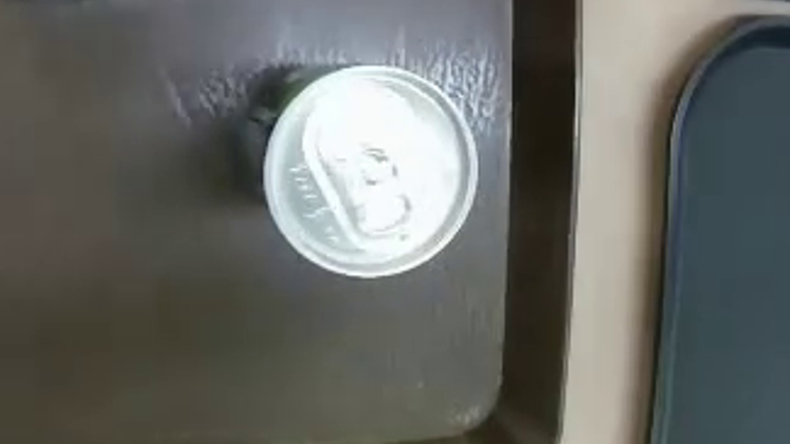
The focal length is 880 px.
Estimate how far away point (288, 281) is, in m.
0.339
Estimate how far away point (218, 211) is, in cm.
32.8
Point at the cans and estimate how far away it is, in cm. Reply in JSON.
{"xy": [371, 171], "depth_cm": 21.3}
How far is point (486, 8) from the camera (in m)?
0.325
